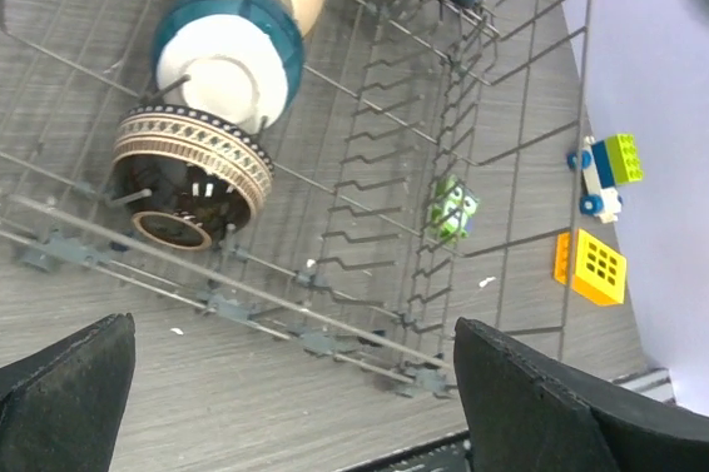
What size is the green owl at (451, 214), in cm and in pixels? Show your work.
Physical size ≈ 6.5 cm
Opposite edges: (446, 238), (459, 183)
Size in the image = sqrt((459 - 446)^2 + (238 - 183)^2) = 57 px
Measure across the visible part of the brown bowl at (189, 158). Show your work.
Physical size ≈ 9.9 cm
Opposite edges: (114, 158), (265, 201)
Size in the image = sqrt((265 - 114)^2 + (201 - 158)^2) = 157 px
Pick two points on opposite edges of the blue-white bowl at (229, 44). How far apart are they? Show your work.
Physical size ≈ 10.3 cm
Opposite edges: (160, 23), (301, 75)
Size in the image = sqrt((301 - 160)^2 + (75 - 23)^2) = 150 px
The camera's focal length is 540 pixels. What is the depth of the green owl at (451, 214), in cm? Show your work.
Distance = focal length * physical size / size in the image = 540 * 6.5 / 57 = 61.6 cm
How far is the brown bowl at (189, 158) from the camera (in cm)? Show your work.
Distance = focal length * physical size / size in the image = 540 * 9.9 / 157 = 34.1 cm
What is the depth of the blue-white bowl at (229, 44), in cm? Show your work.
Distance = focal length * physical size / size in the image = 540 * 10.3 / 150 = 37.1 cm
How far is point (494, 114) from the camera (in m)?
0.68
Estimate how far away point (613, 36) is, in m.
0.77
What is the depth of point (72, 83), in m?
0.43
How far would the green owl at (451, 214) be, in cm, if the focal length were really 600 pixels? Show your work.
Distance = focal length * physical size / size in the image = 600 * 6.5 / 57 = 68.4 cm
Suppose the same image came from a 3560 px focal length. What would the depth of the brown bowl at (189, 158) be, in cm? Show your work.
Distance = focal length * physical size / size in the image = 3560 * 9.9 / 157 = 224.5 cm
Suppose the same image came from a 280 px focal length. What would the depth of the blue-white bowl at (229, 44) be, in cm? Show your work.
Distance = focal length * physical size / size in the image = 280 * 10.3 / 150 = 19.2 cm
